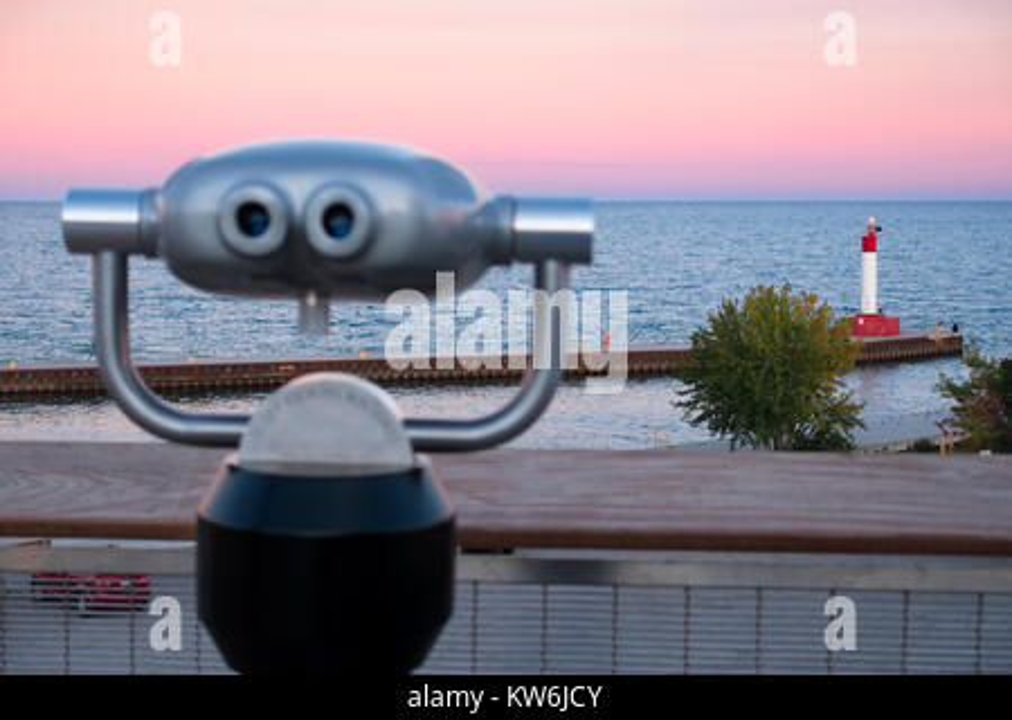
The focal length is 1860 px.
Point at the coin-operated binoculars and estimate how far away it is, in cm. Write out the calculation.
Pixel: (324, 439)
Edge pixels: (320, 142), (329, 669)
Size in pixels = sqrt((329 - 320)^2 + (669 - 142)^2) = 527 px
True size: about 54.2 cm
Depth = focal length * true size / size in pixels = 1860 * 54.2 / 527 = 191.3 cm
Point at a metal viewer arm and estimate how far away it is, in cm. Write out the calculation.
Pixel: (235, 426)
Edge pixels: (100, 363), (554, 390)
Size in pixels = sqrt((554 - 100)^2 + (390 - 363)^2) = 455 px
True size: about 51.2 cm
Depth = focal length * true size / size in pixels = 1860 * 51.2 / 455 = 209.3 cm
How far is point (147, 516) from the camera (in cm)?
305.1
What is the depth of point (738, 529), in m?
2.990
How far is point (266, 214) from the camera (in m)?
1.880
